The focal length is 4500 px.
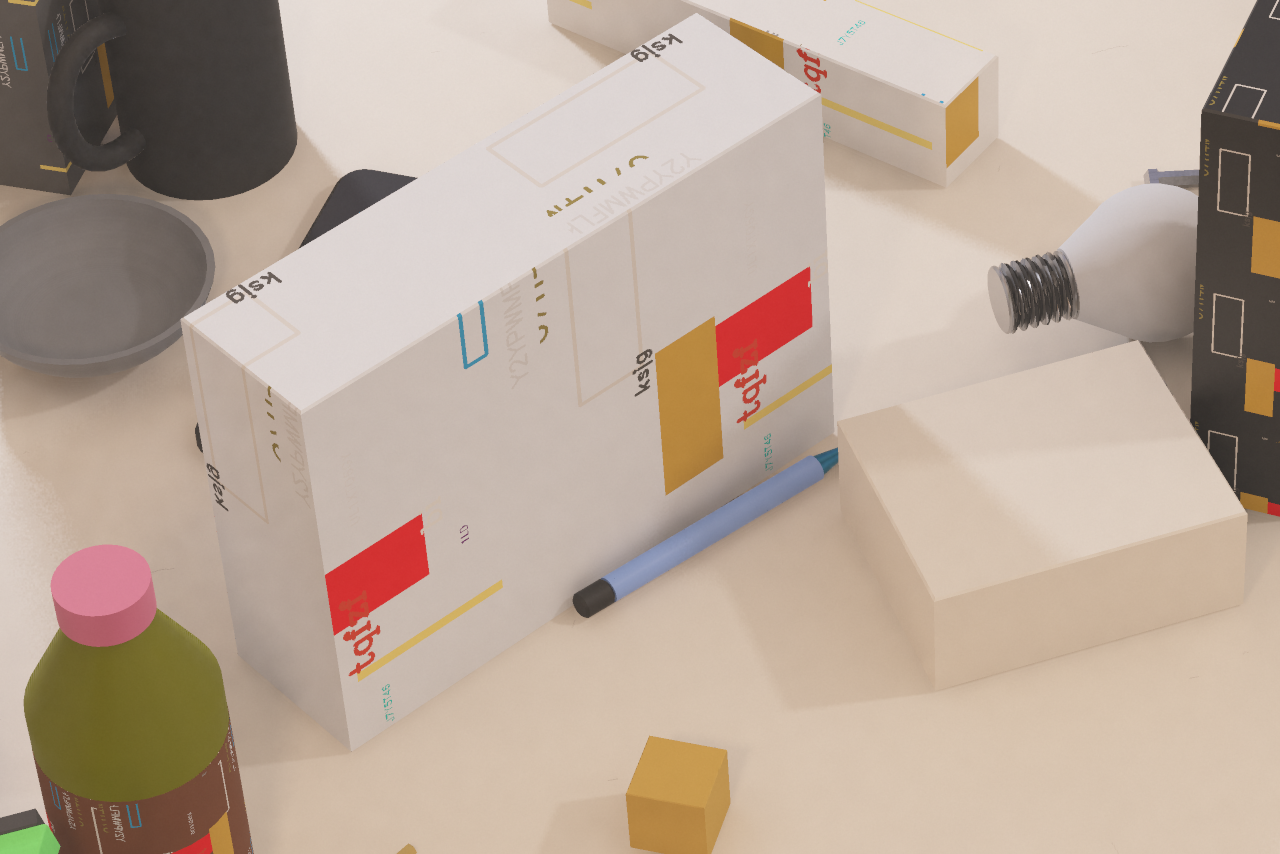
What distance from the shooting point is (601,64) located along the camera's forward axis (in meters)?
1.758

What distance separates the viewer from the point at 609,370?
4.887ft

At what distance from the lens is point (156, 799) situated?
4.471 feet

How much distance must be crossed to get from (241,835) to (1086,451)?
0.321m

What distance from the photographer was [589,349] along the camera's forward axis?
147.6cm

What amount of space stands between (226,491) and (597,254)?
14.5 cm

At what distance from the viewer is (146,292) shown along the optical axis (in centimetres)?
166.9

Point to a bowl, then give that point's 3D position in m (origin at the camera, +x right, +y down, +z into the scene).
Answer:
[98,283], at (-0.201, -0.053, 1.674)

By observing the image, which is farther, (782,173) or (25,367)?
(25,367)

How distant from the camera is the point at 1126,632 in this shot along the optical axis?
151.6 cm

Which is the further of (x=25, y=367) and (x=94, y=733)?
(x=25, y=367)

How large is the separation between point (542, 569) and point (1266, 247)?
10.44 inches

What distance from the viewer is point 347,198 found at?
5.561ft

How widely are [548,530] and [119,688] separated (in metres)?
0.213

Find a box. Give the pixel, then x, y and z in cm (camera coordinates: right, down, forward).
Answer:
(516,375), at (-4.0, -1.7, 145.7)

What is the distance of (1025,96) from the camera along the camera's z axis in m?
1.729

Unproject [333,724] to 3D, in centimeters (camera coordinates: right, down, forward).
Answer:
(-10.2, 9.9, 149.9)

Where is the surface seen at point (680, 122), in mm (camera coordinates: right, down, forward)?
(13, -100, 1484)

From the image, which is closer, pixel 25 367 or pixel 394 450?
pixel 394 450
